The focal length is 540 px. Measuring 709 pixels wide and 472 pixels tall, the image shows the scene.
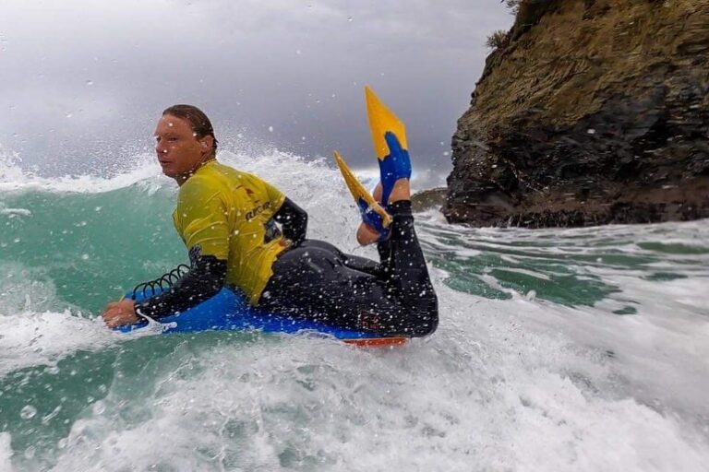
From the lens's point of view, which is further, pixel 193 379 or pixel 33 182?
pixel 33 182

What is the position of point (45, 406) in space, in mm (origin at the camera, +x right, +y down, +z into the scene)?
(-1479, 816, 2588)

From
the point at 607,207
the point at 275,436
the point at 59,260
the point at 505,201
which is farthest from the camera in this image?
the point at 505,201

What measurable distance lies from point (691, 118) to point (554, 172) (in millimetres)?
2340

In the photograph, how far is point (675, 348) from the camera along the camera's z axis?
3.79m

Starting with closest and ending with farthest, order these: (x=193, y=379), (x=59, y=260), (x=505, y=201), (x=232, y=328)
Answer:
(x=193, y=379), (x=232, y=328), (x=59, y=260), (x=505, y=201)

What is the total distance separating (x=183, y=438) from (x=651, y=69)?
29.9ft

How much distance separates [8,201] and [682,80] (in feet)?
32.3

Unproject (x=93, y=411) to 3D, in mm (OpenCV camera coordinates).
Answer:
(-1214, 818, 2514)

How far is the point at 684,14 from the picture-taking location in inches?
335

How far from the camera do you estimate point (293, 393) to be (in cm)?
272

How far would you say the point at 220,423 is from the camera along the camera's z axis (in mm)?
2404

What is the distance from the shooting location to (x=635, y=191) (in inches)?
352

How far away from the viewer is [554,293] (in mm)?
5363

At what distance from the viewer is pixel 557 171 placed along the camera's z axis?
9914 mm

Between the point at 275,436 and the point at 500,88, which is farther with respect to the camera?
the point at 500,88

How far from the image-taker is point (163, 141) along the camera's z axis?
10.1 ft

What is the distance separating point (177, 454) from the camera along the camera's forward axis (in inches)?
85.8

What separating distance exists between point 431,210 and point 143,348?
1094 centimetres

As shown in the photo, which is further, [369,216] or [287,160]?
[287,160]

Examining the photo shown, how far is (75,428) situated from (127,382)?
1.54ft

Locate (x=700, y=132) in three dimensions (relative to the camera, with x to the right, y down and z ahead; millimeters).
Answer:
(5270, -1583, 8234)

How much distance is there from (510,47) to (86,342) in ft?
36.3
